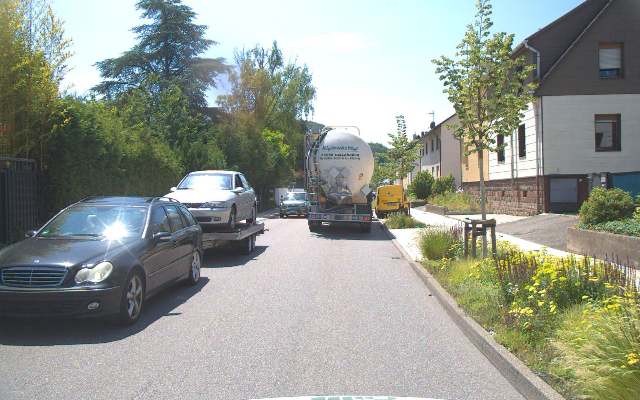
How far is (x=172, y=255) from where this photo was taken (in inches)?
295

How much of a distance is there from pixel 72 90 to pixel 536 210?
18.7 meters

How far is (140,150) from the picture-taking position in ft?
57.1

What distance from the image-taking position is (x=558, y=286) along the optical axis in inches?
225

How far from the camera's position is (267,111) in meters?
51.6

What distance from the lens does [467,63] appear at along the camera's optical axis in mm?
9976

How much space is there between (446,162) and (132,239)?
4535 centimetres

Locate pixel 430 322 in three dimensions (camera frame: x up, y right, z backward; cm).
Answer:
(-148, 130, -666)

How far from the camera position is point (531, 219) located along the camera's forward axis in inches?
835

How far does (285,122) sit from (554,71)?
3123 centimetres

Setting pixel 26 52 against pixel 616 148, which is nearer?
pixel 26 52

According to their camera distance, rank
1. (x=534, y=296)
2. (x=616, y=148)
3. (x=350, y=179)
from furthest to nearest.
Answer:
(x=616, y=148), (x=350, y=179), (x=534, y=296)

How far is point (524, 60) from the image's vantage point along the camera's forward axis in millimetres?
9019

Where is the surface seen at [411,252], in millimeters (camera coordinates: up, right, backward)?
(-1388, 2281, -14178)

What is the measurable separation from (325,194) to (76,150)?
29.2 ft

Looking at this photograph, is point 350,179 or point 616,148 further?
point 616,148

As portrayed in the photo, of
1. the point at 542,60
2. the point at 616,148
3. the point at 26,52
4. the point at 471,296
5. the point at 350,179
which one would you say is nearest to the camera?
the point at 471,296

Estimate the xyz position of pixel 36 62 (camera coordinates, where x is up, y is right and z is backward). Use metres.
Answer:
(2.86, -6.44, -12.01)

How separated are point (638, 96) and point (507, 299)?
63.7 ft

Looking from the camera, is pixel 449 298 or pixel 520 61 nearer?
pixel 449 298

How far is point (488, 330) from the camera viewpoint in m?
5.72

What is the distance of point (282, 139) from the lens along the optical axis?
41.7 metres

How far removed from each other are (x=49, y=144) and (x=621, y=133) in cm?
2088
